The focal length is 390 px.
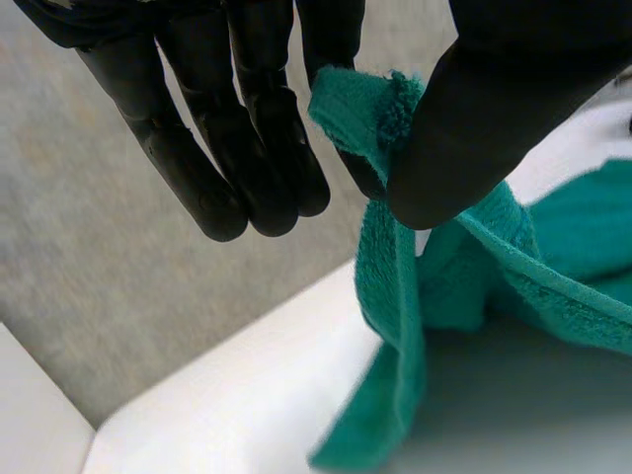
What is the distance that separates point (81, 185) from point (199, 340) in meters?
0.338

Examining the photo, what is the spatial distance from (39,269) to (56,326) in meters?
0.101

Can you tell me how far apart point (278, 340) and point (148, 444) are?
233 mm

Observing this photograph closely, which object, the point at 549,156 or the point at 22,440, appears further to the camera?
the point at 549,156

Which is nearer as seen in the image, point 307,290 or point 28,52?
point 28,52

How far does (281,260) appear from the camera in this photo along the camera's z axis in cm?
75.2

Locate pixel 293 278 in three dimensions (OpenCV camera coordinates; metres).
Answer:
(-0.046, 0.077, 0.772)

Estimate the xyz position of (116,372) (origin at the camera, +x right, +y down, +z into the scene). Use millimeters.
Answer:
(-358, 236, 686)

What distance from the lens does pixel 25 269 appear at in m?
0.595

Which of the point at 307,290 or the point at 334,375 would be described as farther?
the point at 307,290

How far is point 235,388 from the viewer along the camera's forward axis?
1.854ft

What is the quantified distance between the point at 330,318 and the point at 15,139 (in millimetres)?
533

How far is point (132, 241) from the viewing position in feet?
2.108

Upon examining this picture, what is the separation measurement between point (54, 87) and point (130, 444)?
526mm

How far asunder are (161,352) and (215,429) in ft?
0.865

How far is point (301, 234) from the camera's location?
2.464 ft

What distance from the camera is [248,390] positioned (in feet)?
1.789

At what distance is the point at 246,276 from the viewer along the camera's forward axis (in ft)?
2.406

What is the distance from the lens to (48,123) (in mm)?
560

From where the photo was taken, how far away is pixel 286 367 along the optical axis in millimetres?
555

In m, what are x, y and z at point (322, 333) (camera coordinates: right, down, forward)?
(0.008, 0.143, 0.598)
